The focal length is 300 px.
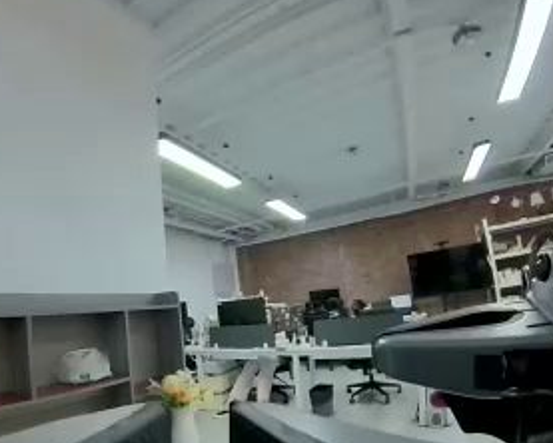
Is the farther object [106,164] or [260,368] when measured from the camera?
[260,368]

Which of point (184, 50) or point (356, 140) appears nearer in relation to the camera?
point (184, 50)

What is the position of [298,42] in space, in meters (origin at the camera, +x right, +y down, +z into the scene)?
(0.194, -1.226, 2.009)

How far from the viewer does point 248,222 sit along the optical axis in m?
4.869

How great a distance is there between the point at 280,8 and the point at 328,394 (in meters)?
3.244

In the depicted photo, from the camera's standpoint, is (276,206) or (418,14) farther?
(276,206)

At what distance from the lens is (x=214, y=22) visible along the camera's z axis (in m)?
1.742

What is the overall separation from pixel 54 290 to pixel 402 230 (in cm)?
516.2

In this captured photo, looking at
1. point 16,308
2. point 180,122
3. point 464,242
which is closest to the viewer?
point 16,308

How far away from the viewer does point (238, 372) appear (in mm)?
3390

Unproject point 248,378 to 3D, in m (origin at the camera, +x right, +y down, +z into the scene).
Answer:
(-0.254, 1.763, 3.148)

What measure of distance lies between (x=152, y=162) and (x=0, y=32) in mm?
792

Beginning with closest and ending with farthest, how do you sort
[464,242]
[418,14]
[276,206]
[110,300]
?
[110,300], [418,14], [276,206], [464,242]

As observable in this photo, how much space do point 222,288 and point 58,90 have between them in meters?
4.077

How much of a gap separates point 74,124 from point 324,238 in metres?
4.747

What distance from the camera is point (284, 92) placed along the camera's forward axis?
2502 mm

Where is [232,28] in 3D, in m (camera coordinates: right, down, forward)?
(-0.225, -1.246, 1.806)

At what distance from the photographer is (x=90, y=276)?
0.826 m

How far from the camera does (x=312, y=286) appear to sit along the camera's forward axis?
5.173 meters

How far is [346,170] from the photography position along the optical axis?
4096mm

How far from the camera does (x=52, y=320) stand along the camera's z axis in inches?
26.41

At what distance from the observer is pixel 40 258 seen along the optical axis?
26.75 inches

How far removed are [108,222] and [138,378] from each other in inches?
22.77
